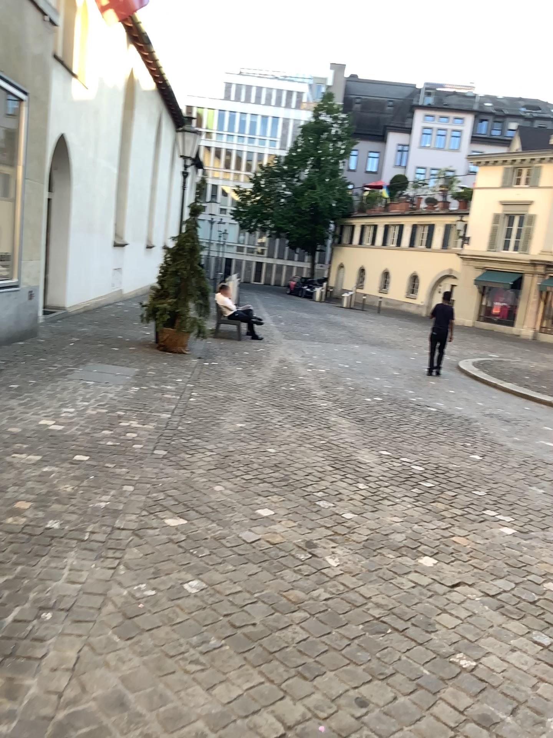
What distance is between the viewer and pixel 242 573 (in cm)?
295

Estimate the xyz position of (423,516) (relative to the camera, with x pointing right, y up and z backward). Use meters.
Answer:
(0.97, -1.02, -4.03)

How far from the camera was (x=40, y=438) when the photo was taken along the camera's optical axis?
4777 mm

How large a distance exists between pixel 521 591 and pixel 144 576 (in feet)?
6.10

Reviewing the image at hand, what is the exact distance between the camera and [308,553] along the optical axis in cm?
327

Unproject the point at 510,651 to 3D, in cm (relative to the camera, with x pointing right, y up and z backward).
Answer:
(96, -119, -252)

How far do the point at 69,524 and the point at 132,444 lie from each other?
1.65m

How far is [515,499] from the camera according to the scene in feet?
15.2

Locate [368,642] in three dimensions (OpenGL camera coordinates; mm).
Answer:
(377, -1139, -2479)

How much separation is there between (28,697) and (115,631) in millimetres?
434

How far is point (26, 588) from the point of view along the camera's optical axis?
8.54 ft

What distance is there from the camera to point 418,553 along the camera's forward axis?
342 cm

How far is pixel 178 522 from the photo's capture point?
11.5ft

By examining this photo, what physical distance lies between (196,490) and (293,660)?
1.89 meters

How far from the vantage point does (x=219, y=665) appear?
2.20m

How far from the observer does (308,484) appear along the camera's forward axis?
4434mm
